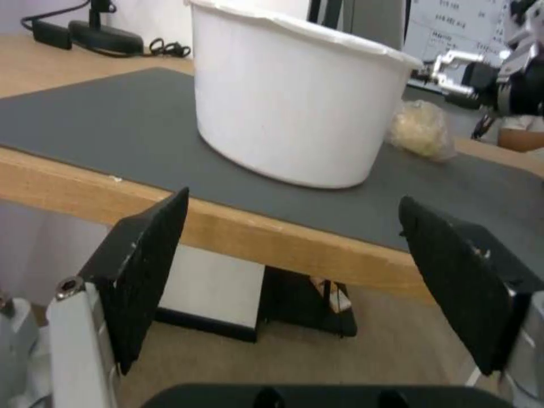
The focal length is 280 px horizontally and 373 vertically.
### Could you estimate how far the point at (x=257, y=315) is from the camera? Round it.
That's 113 centimetres.

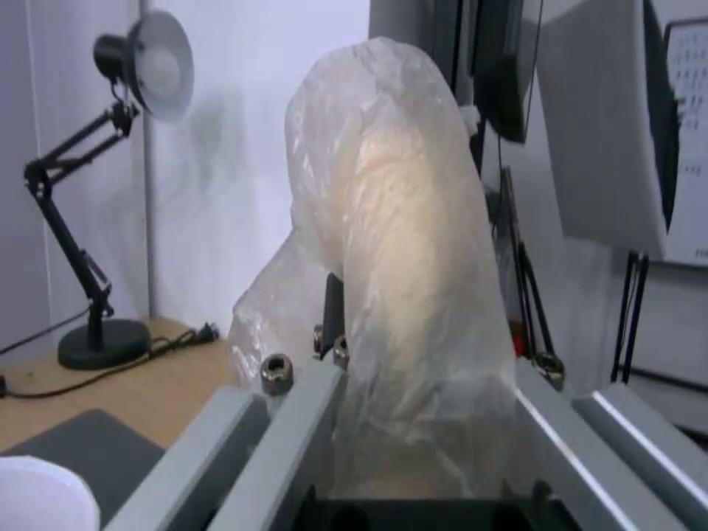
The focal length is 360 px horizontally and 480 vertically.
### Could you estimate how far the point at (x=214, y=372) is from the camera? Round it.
That's 66 centimetres.

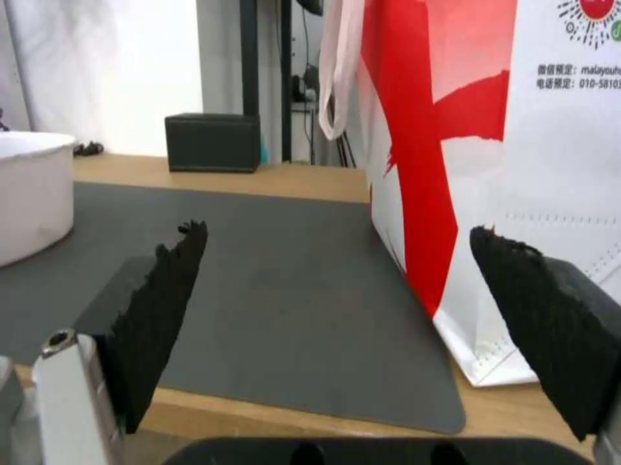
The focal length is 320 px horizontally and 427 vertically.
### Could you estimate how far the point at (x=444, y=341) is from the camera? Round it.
That's 26 centimetres.

